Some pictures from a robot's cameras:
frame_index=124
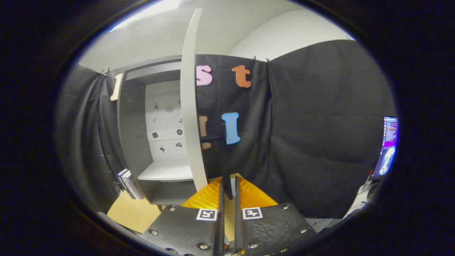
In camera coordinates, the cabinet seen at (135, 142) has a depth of 46 cm.
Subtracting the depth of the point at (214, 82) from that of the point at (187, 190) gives -27 cm.
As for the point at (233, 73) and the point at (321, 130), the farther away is the point at (233, 73).
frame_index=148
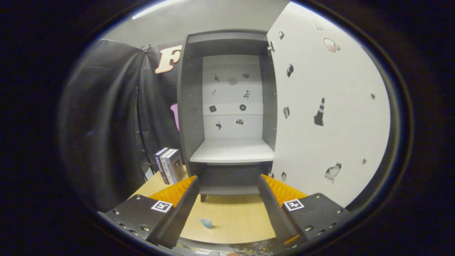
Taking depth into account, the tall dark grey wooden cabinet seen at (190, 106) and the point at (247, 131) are 36 cm apart.
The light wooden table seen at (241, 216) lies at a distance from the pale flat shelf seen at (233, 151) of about 36 cm.
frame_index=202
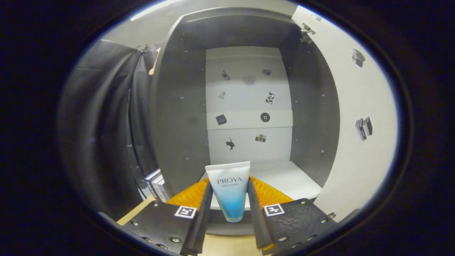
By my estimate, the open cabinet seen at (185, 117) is 26 cm from the camera.
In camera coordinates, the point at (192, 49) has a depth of 26 cm.
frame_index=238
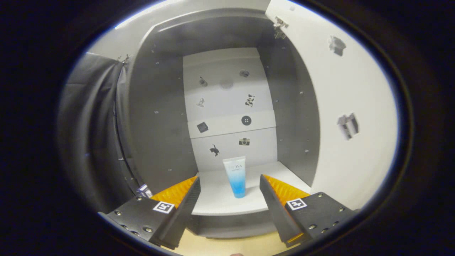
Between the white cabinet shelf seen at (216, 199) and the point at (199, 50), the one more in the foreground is the white cabinet shelf seen at (216, 199).
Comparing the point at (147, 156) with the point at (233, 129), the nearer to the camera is the point at (147, 156).
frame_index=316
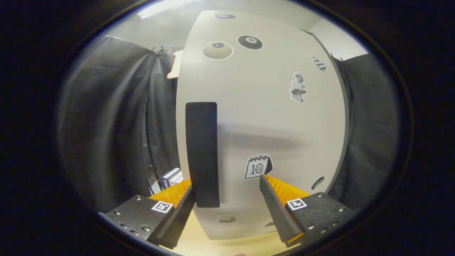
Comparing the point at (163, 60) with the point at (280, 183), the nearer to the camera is the point at (280, 183).
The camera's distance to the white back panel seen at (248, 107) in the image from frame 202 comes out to 44 cm.
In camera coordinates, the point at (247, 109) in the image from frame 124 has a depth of 100 cm.
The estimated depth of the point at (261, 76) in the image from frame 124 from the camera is 100 cm.
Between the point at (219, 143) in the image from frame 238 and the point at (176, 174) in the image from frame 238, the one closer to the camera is the point at (176, 174) in the image from frame 238.
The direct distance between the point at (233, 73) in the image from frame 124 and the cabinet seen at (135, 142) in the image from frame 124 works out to 96 cm.
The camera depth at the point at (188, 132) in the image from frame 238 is 43 cm.
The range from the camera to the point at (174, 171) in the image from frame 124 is 50 cm.
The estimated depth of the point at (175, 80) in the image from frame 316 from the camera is 65 cm.
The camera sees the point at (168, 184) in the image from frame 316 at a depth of 44 cm.
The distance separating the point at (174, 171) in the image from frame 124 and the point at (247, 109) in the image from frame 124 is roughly 80 cm.
